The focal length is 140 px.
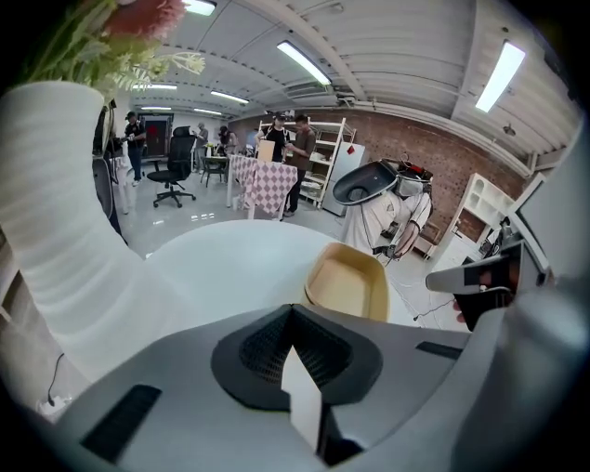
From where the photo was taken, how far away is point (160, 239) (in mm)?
1030

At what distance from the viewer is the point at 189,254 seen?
0.233 metres

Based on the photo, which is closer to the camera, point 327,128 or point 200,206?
point 200,206

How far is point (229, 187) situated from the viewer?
1813mm

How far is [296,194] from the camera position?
6.863 ft

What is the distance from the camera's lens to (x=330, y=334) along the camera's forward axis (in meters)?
0.075

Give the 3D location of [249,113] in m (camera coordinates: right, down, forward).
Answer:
(-1.730, -4.812, 4.305)

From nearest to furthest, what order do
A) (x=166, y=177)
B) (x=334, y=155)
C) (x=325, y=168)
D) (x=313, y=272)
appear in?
1. (x=313, y=272)
2. (x=166, y=177)
3. (x=334, y=155)
4. (x=325, y=168)

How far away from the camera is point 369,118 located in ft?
7.734

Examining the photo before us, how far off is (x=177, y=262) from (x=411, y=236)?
3.758 ft

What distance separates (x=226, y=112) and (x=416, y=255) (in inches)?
297.25

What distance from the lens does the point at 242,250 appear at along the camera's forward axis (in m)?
0.288

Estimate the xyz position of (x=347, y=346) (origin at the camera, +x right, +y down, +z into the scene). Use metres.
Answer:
(0.031, 0.063, 0.067)

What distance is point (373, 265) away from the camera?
0.248m

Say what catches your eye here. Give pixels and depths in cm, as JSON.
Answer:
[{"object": "container", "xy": [348, 282], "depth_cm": 24.1}]

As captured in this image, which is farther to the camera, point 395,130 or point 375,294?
point 395,130

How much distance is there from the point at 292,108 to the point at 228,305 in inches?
200.80

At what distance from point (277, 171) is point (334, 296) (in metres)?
1.491
